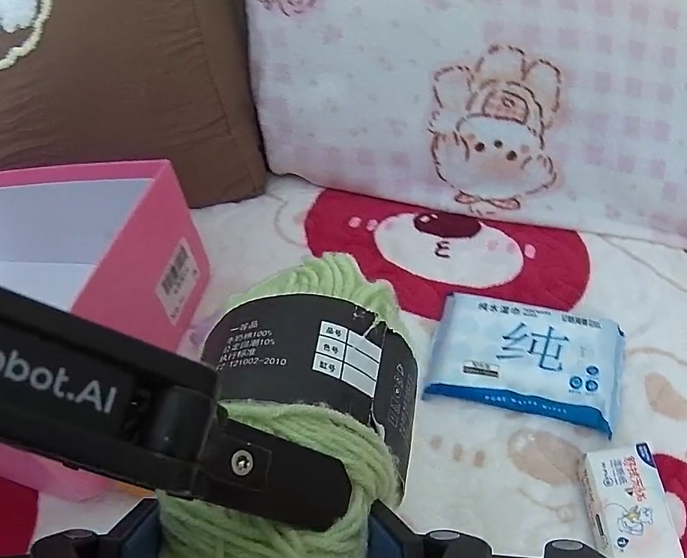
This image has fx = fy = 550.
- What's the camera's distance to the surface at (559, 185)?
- Depth: 41 cm.
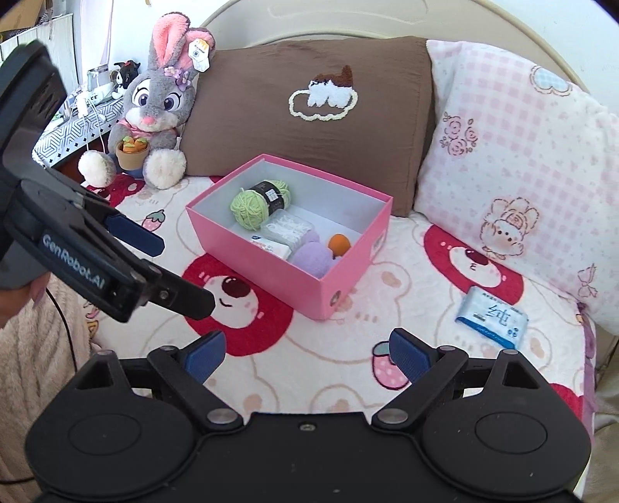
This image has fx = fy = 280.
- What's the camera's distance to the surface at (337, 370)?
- Depth: 37 cm.
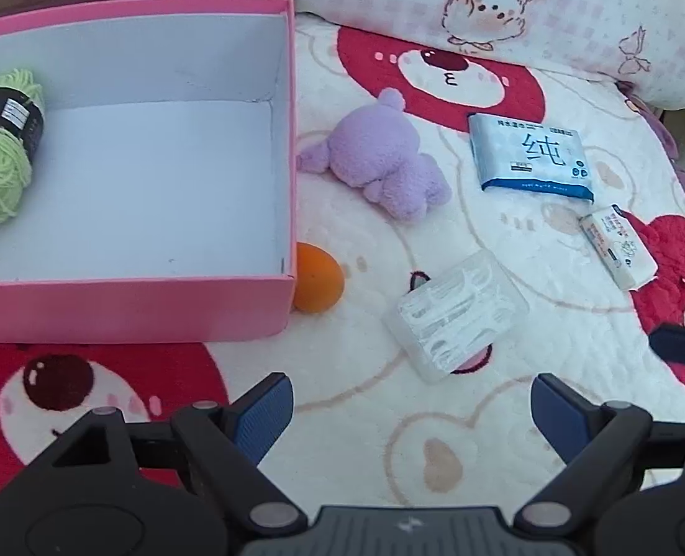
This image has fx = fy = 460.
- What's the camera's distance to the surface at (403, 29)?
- Depth: 41 cm.
